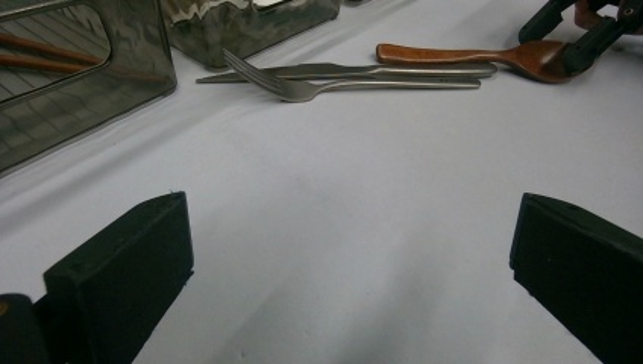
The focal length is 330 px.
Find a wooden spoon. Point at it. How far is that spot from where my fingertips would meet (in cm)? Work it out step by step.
Where the fingertips would meet: pixel (349, 204), depth ≈ 11.4 cm
Wooden spoon: pixel (534, 56), depth ≈ 26.7 cm
Forward = object depth - fingertip depth = 26.7 - 11.4 = 15.3 cm
Right of the fingertips ≈ 16.5 cm
Down from the fingertips ≈ -11.0 cm
Total distance = √(forward² + right² + down²) = √(15.3² + 16.5² + (-11.0)²) = 25.0 cm
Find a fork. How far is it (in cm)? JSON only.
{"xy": [296, 91], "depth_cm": 21.6}
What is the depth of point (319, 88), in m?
0.223
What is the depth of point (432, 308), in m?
0.136
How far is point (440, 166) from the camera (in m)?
0.192
